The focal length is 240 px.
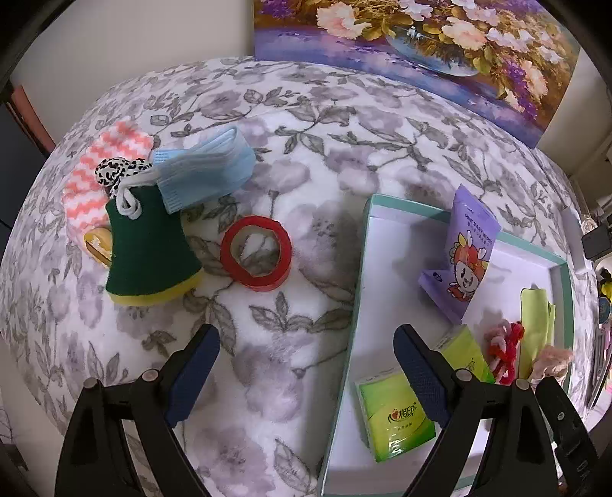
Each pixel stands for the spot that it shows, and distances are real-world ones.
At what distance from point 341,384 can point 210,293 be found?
4.64 inches

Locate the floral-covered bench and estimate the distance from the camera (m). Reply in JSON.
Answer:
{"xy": [290, 183], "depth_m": 0.207}

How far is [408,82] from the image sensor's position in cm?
28.8

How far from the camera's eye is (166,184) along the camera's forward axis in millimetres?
145

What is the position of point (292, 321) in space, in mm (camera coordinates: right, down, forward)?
(-9, 43, 167)

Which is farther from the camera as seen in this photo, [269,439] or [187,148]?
[187,148]

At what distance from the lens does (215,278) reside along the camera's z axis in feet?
0.579

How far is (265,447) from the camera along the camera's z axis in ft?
0.436

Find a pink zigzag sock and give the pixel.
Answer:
[88,185]

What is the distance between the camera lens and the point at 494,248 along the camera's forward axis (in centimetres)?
18.4

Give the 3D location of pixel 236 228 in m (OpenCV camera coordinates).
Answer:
(-0.052, -0.026, 0.174)

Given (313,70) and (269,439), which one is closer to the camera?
(269,439)

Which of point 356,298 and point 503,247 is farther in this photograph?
point 503,247

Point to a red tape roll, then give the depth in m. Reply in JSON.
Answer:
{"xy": [256, 252], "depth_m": 0.184}

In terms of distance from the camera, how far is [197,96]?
0.270 meters

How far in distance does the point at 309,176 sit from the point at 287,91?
0.559 ft

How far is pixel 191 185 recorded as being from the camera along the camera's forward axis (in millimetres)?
155

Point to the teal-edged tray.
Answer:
(362, 289)

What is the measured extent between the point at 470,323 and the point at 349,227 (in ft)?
0.451

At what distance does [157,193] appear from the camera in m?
0.162

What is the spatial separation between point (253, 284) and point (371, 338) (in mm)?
94
